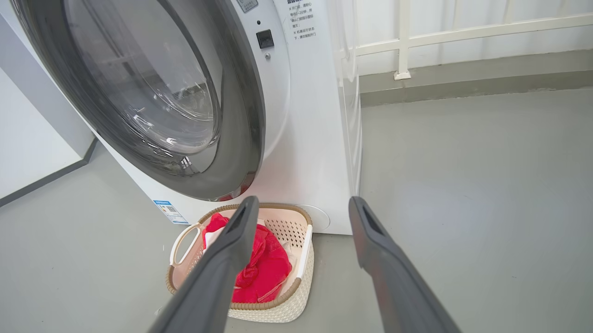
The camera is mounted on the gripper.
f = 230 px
1. What is the depth value of the spot at (x=497, y=84) in mm? Format: JSON
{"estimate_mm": 876}
2. camera to the spot at (x=426, y=152) longer than camera to the spot at (x=400, y=223)? Format: JSON
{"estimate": true}
3. How much further from the lens than the spot at (x=107, y=105) is the spot at (x=44, y=119) in mm? Format: JSON
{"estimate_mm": 692}
4. please estimate depth for the spot at (x=268, y=308)
Give it in mm. Format: JSON
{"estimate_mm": 335}
5. So how far away from us is the spot at (x=362, y=12) in this picture in mm? Format: JSON
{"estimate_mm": 975}
6. Distance of the spot at (x=268, y=308) relative to the spot at (x=426, y=152) in mm? Format: JSON
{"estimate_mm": 648}
7. So how far is the spot at (x=44, y=119) from the spot at (x=400, y=223) in mm? Format: JSON
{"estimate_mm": 1707}
